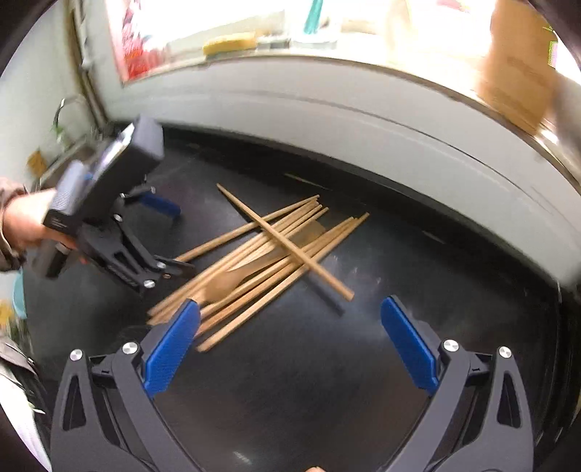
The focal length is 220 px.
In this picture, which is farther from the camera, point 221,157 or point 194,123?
point 194,123

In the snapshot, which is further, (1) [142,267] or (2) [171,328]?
(1) [142,267]

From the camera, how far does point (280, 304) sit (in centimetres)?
21.8

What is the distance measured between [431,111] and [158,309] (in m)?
0.39

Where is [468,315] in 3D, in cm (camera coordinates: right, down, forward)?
(20.8, 8.8, 19.3)

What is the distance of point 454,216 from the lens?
0.26 metres

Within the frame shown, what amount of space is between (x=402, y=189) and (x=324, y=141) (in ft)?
0.45

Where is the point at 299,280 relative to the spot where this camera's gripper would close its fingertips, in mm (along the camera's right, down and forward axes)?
(6, 5, 105)

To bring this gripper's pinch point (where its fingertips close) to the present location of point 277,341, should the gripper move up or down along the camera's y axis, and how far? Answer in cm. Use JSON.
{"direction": "down", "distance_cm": 5.8}

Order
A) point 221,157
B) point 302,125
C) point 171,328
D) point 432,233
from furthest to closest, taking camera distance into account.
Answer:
point 221,157 → point 302,125 → point 432,233 → point 171,328

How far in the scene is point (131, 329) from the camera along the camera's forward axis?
0.20 m

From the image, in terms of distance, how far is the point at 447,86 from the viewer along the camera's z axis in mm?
160

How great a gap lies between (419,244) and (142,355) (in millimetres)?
293

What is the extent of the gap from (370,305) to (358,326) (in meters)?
0.03

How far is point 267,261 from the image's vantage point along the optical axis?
0.24m

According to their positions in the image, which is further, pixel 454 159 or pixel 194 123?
pixel 194 123

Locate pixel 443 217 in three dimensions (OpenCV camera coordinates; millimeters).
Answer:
(225, -35, 277)

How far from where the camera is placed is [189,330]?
0.10 m

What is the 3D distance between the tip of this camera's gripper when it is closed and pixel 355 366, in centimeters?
10.9

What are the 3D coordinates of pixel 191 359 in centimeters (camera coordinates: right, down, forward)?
(-9.9, 11.7, 18.2)

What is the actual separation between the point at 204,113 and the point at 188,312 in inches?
18.22

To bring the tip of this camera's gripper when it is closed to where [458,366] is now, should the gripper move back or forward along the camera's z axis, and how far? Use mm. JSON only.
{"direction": "back", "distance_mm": 76}

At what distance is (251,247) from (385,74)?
26.4cm

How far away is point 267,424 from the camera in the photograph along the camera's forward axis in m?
0.15

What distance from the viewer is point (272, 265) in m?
0.24

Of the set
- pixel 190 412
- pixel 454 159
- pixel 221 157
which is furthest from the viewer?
pixel 221 157

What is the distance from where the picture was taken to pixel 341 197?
0.30 m
